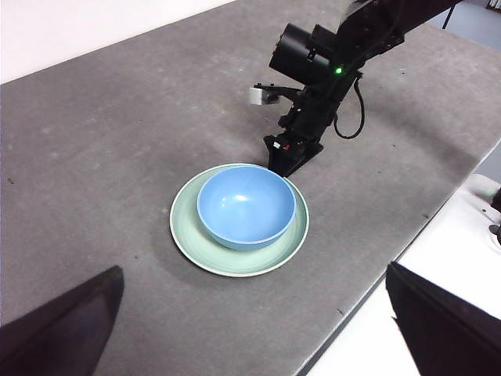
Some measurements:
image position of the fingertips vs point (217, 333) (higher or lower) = higher
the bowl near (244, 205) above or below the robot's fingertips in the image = above
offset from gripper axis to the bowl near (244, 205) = 19 millimetres to the left; 146 millimetres down
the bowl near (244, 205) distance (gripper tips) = 424 millimetres
